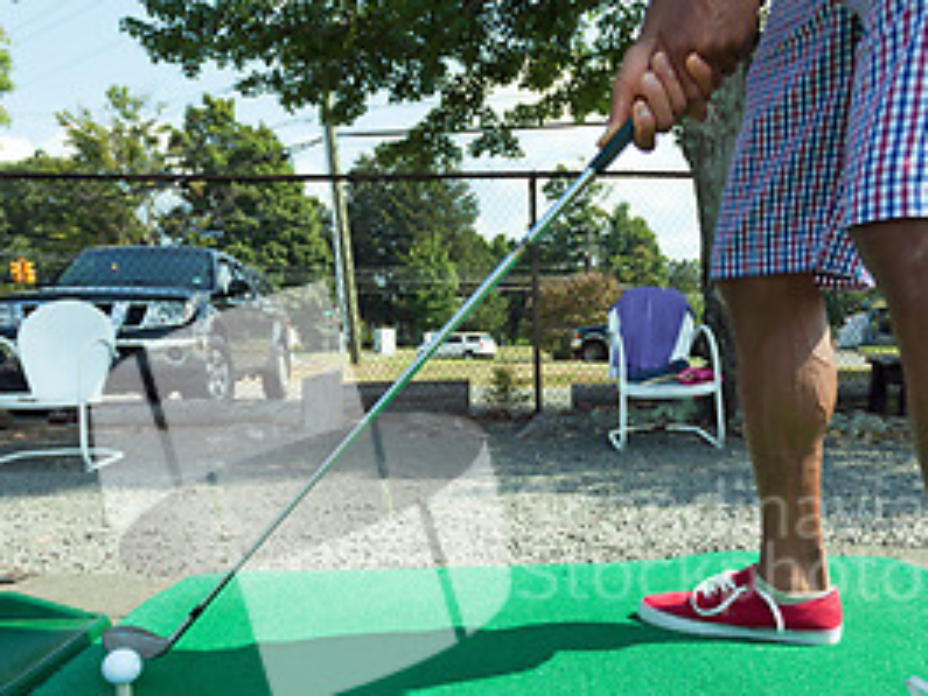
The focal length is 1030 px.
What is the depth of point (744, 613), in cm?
129.9
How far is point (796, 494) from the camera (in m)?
1.258
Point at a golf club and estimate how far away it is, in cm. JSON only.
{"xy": [393, 389], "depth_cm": 118.6}
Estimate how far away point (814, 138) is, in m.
1.149
